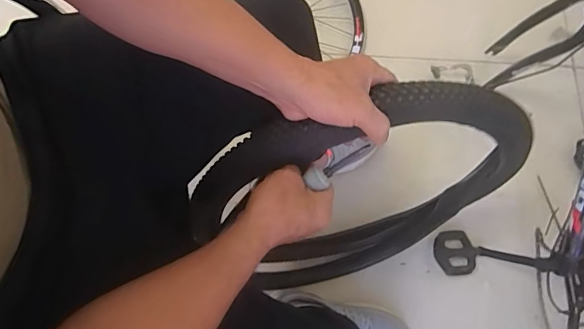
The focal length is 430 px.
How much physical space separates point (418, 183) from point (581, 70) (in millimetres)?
521

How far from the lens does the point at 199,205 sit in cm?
54.1

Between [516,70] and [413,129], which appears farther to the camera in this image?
[413,129]

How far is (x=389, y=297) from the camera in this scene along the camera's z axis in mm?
926

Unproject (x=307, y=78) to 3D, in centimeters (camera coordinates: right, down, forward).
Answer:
(1.5, -8.3, 41.0)

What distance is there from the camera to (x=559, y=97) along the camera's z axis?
1.069m

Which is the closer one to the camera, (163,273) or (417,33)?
(163,273)

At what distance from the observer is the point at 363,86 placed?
43.5 centimetres

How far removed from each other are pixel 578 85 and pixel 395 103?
86.1 centimetres

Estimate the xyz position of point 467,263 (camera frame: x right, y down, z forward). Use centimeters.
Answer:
(36.4, 20.5, 89.1)

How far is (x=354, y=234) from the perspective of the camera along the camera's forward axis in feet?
2.863

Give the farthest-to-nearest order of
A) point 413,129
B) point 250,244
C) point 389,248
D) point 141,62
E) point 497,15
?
point 497,15 > point 413,129 > point 389,248 > point 141,62 > point 250,244

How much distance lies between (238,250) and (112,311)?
0.117 meters

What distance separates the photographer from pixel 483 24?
1200 millimetres

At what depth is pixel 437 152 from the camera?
101.9cm

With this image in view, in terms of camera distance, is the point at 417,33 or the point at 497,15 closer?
the point at 497,15

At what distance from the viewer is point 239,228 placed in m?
0.411

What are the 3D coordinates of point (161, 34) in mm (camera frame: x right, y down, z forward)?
(-114, -114, 376)

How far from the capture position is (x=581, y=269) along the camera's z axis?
0.774m

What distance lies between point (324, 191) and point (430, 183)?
1.819ft

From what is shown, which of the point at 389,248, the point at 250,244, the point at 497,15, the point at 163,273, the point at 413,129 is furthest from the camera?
the point at 497,15

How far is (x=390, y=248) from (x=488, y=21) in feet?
2.489

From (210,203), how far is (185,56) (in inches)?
8.19
